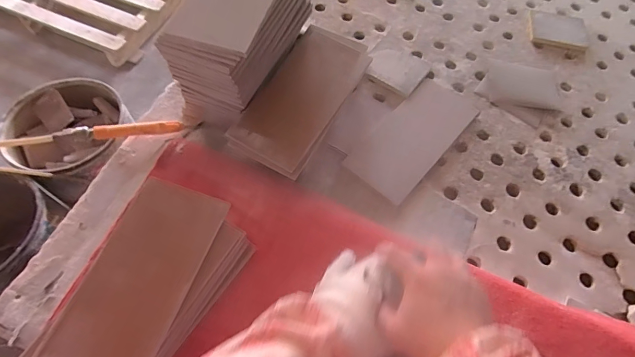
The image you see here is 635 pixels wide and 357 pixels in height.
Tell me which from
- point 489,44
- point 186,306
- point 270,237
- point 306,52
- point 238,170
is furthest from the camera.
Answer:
point 489,44

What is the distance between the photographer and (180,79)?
1.978 ft

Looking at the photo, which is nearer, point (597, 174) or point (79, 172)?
point (597, 174)

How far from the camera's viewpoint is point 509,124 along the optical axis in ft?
2.369

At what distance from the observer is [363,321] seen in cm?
39.1

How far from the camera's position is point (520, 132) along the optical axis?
2.346 ft

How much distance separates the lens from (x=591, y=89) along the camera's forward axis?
0.778 m

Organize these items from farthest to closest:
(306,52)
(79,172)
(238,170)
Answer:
(79,172)
(306,52)
(238,170)

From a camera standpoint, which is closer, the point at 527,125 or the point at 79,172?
the point at 527,125

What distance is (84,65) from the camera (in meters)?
1.628

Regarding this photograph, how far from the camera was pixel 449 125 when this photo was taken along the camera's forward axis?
0.713 metres

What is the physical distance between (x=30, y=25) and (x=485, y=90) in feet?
6.223

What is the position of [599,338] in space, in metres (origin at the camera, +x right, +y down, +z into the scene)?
(0.370, 0.211, 0.493)

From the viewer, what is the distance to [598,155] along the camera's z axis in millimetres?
700

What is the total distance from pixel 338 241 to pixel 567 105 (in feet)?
1.841

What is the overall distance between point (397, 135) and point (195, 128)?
1.218 ft

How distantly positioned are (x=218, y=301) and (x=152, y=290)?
3.28 inches

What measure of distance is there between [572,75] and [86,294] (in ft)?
3.108

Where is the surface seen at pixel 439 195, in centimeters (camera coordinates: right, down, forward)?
(20.9, 2.9, 64.4)

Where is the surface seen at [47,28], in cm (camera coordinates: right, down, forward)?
(-119.2, -66.0, 165.8)

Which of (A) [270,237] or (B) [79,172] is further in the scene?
(B) [79,172]

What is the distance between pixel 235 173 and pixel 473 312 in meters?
0.395

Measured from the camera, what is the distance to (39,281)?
1.782 feet
